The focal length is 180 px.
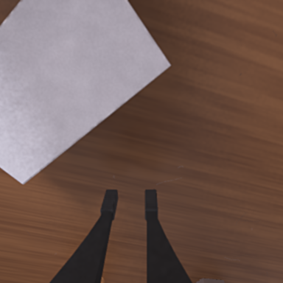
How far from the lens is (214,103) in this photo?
0.365 ft

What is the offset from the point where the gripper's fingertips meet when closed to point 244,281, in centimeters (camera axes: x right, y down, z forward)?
(11.4, 11.0, 6.9)

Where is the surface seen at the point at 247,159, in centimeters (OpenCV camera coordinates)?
(7.4, 1.3, 12.8)

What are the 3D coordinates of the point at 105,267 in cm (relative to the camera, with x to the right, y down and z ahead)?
(-3.5, 12.2, 18.0)

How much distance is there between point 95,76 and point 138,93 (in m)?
0.041

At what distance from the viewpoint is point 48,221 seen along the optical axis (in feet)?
0.507

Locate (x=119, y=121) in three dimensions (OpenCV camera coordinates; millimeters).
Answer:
(-14, -13, 117)

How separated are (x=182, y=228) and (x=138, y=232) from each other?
0.037 metres

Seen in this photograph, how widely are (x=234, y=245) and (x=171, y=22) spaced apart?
18.5 cm

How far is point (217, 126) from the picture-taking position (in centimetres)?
11.8

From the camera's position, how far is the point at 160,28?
0.095 metres

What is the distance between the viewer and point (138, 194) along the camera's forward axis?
142 millimetres

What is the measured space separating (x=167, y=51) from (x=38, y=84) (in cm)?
6.6

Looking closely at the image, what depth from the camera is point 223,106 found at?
0.367 feet

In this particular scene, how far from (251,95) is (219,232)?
11.7cm

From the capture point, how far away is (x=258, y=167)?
13.1cm

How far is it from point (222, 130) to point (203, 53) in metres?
0.048

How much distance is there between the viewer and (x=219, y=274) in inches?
7.28

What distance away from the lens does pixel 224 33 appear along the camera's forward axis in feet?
0.313
